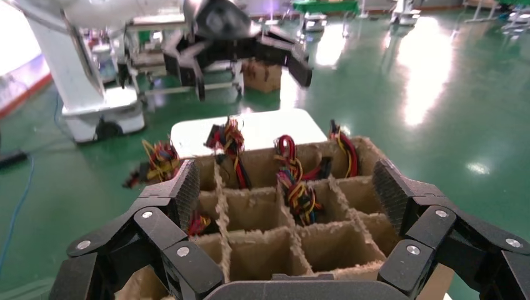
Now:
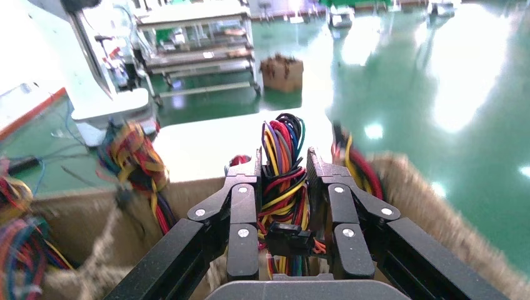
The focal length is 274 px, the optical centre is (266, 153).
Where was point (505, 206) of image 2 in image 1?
[447, 190]
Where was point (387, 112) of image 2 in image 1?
[355, 111]
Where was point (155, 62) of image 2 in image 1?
[141, 62]
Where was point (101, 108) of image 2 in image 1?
[92, 105]
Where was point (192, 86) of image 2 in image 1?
[172, 84]
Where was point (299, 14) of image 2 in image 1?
[273, 17]
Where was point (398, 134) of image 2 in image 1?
[365, 131]
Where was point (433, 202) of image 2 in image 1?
[381, 157]
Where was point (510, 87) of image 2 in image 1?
[456, 92]
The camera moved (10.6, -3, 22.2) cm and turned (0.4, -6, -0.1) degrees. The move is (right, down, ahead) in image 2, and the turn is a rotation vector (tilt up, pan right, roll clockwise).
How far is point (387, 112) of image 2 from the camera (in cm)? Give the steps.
Match in image 1: (355, 111)
Lens distortion: small
Without the rotation = (355, 111) rotated by (-0.4, 6, 0.1) degrees = (388, 111)
Disparity in x = 388 − 387 = 1 px, too small to triangulate
Depth ≈ 248.2 cm
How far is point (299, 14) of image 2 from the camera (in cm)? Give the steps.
Match in image 1: (273, 17)
Lens distortion: small
Without the rotation = (273, 17) rotated by (-0.4, 6, 0.1) degrees = (302, 18)
Disparity in y = 18 − 14 = 4 px, too small to triangulate
Depth ≈ 603.0 cm
